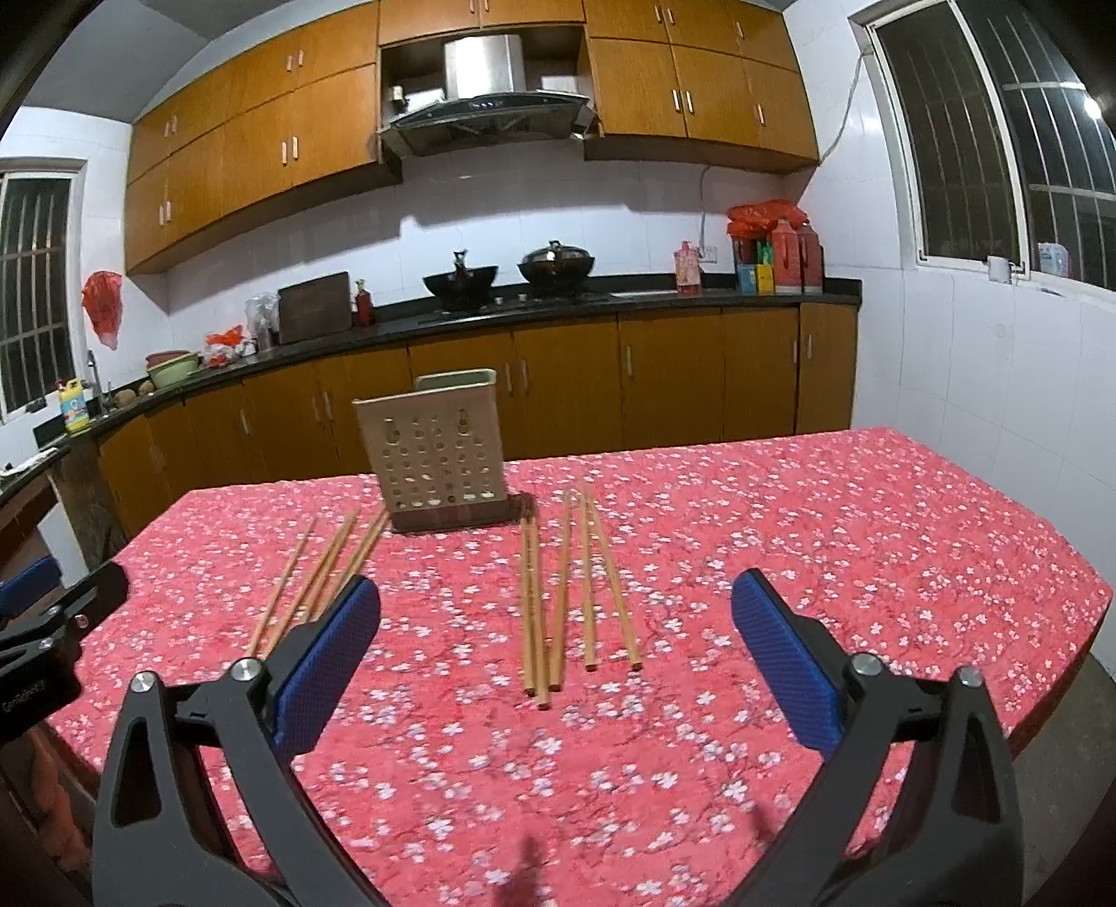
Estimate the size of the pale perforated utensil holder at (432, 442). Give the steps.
Physical size ≈ 16.0 cm
Opposite edges: (423, 376), (444, 530)
Size in the image = √((444 - 423)² + (530 - 376)²) = 155 px
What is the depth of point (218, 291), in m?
1.728
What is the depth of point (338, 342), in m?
1.414
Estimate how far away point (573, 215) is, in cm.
184.1
